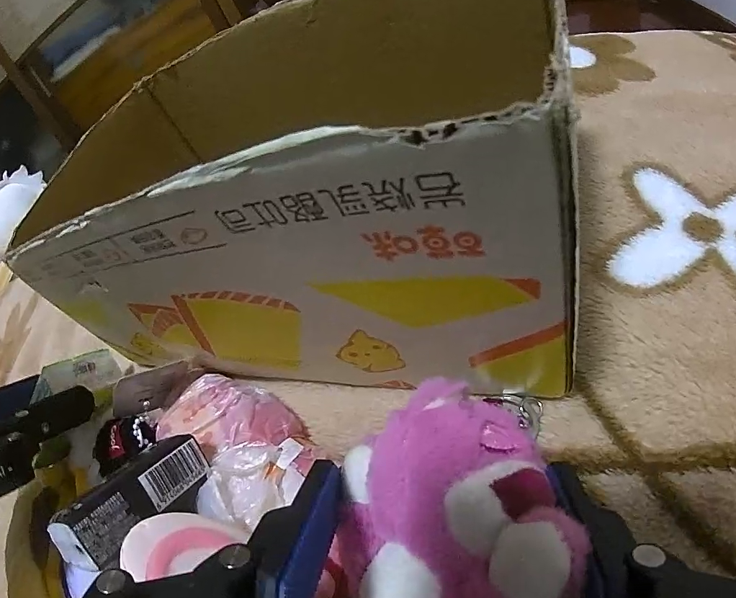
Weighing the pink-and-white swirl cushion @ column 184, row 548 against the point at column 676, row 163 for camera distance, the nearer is the pink-and-white swirl cushion @ column 184, row 548.
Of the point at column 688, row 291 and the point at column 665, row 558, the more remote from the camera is the point at column 688, row 291.
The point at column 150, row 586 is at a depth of 6.7 cm.
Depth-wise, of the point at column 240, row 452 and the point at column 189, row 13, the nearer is the point at column 240, row 452.
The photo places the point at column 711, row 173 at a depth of 16.2 cm.
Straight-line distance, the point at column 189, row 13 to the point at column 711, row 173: 137.7 cm.
